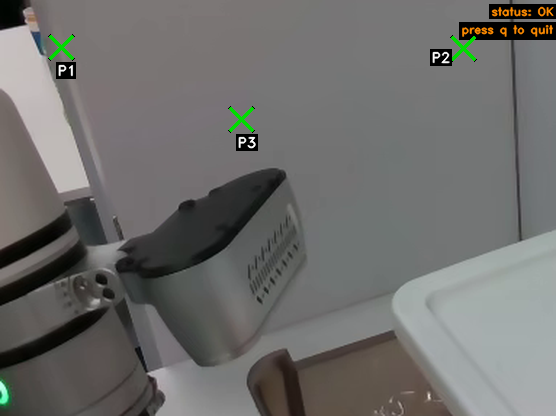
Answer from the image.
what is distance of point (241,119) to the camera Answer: ~82.2 centimetres
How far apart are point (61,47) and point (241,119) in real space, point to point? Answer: ~16.9 centimetres
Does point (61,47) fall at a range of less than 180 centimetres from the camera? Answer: Yes
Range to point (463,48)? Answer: ~86.8 centimetres
